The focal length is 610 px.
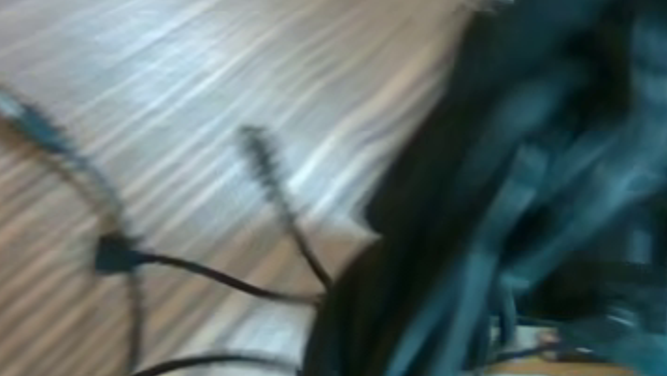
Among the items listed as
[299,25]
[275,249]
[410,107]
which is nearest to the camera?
[275,249]

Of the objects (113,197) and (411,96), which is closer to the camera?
(113,197)

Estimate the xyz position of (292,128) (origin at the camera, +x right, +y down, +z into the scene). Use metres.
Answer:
(-0.024, -0.035, 0.362)

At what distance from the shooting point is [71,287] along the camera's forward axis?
25.4 centimetres

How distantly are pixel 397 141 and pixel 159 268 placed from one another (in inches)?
8.33

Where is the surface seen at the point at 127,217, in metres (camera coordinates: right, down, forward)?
(-0.094, 0.014, 0.277)

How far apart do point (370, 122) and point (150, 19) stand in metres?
0.170

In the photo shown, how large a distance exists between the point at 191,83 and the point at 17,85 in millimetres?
86

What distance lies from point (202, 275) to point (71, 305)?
0.068 m

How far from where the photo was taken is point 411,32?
1.536ft

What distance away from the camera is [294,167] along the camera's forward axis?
0.359 metres

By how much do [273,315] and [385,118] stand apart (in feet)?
0.555

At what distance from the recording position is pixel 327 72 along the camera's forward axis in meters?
0.392

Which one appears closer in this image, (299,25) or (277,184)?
(277,184)

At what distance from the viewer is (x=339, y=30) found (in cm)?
40.4

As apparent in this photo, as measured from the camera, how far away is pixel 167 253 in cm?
29.1

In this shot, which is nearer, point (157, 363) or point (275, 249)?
point (157, 363)

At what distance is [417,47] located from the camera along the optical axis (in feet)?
1.543

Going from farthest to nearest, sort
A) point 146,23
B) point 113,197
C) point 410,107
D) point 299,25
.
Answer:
point 410,107 > point 299,25 > point 146,23 > point 113,197

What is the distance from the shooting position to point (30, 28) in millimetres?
256

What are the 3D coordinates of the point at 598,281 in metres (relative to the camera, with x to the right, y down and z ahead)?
(0.152, 0.054, 0.342)

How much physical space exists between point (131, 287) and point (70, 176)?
56 mm

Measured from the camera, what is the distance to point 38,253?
0.807ft
